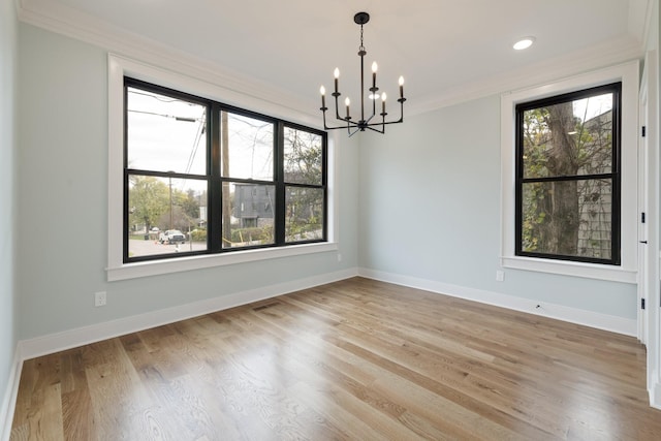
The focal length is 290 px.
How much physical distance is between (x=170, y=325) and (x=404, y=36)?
3588mm

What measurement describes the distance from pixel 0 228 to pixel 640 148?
4.77 metres

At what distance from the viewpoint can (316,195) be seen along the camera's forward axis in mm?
4762

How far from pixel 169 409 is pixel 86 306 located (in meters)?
1.48

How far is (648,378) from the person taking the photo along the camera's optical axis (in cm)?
190

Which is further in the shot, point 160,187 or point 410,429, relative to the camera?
point 160,187

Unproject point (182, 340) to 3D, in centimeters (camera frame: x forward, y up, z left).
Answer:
(263, -108, 134)

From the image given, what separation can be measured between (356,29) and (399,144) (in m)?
2.19

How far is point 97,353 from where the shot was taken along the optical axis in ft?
7.77

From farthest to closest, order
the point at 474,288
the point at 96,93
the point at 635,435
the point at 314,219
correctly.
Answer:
the point at 314,219, the point at 474,288, the point at 96,93, the point at 635,435

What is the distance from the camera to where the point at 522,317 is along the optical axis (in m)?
3.22

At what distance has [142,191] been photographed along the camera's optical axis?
2957mm

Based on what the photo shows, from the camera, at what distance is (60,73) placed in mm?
2406

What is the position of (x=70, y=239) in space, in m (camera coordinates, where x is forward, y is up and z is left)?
(2.46, -0.16, 2.19)

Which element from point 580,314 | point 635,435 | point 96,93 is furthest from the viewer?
point 580,314

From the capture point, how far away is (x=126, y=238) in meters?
2.85

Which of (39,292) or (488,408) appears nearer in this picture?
(488,408)

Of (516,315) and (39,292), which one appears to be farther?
(516,315)

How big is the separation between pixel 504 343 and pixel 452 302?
1.13 m

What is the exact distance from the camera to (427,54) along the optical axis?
9.81 feet

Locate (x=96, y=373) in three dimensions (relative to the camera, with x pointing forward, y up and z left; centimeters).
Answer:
(209, -109, 168)

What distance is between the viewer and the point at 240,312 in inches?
132

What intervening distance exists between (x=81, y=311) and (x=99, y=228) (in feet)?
2.36
